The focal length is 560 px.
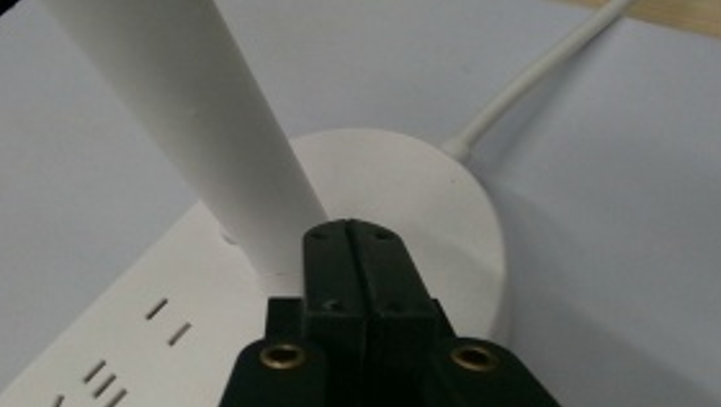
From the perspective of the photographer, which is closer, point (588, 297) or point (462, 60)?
point (588, 297)

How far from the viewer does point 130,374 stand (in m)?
0.144

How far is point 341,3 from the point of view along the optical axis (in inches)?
10.53

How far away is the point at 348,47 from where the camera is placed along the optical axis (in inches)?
9.74

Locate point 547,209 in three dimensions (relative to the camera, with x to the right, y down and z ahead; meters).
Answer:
(0.056, 0.002, 0.179)

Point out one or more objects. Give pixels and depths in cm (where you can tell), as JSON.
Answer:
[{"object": "post", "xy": [158, 57], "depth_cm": 8.4}, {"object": "white cord", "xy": [580, 32]}]

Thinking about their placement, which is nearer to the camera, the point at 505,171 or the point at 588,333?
the point at 588,333

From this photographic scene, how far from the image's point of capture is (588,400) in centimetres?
14.5

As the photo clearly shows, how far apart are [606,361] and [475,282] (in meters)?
0.043

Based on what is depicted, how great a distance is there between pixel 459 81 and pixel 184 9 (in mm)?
152

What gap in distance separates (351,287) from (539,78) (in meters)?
0.146

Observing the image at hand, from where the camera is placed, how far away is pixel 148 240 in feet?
0.696

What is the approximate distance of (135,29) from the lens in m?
0.079

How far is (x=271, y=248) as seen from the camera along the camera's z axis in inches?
4.26

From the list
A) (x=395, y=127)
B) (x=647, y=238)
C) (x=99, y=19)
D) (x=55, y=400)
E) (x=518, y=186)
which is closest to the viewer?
(x=99, y=19)

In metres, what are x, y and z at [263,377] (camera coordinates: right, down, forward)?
(-0.011, 0.020, 0.064)

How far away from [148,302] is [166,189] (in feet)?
0.261

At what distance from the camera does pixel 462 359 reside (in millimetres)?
72
